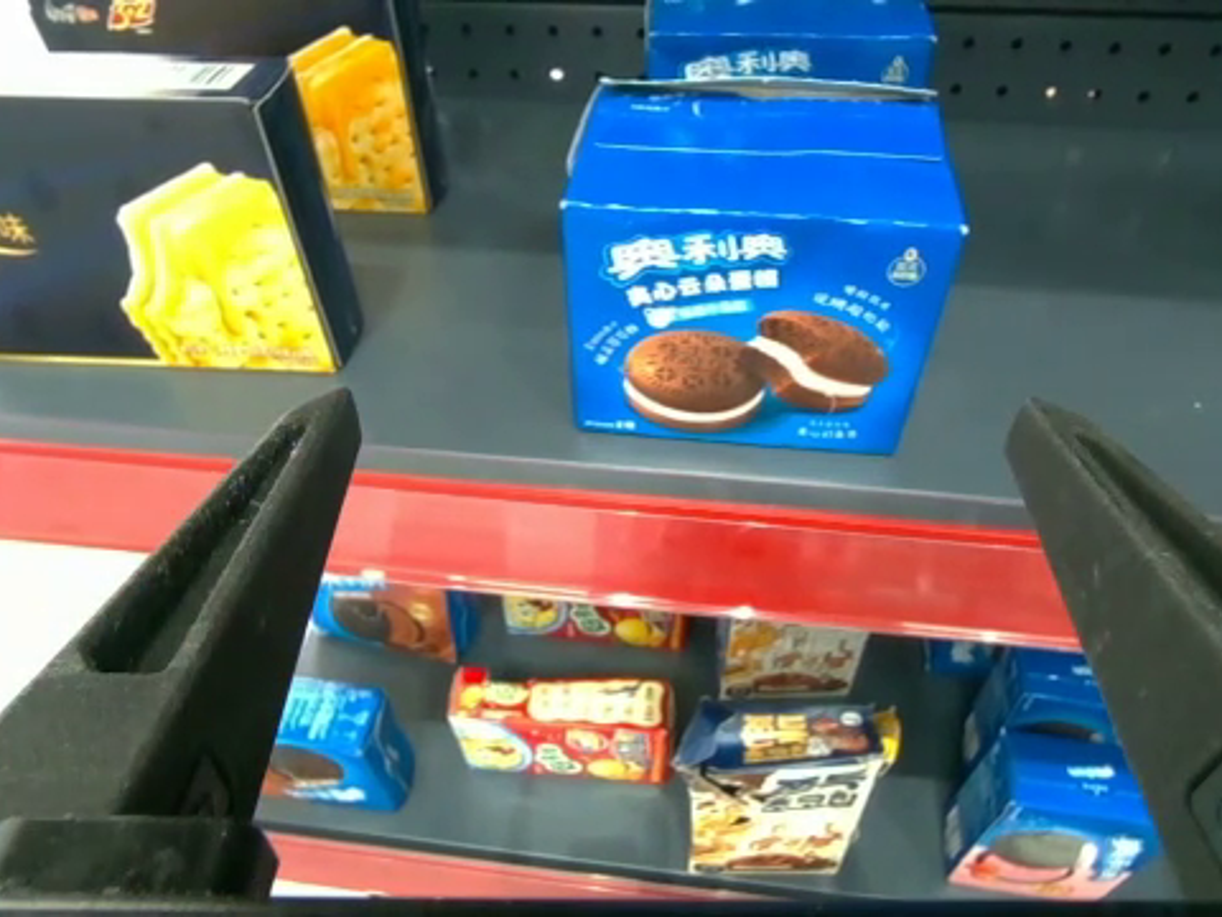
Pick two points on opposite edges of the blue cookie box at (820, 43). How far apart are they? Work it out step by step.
Actual size ~ 9.2 cm
Endpoints: (647, 43), (935, 43)
Size in the image = 935 - 647 = 288 px
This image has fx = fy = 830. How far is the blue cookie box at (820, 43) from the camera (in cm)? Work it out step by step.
Distance = focal length * actual size / size in the image = 830 * 9.2 / 288 = 26.5 cm
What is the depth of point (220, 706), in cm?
8.2
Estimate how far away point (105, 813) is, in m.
0.064
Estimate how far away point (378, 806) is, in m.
0.561
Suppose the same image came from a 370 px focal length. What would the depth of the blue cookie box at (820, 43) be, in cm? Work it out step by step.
Distance = focal length * actual size / size in the image = 370 * 9.2 / 288 = 11.8 cm
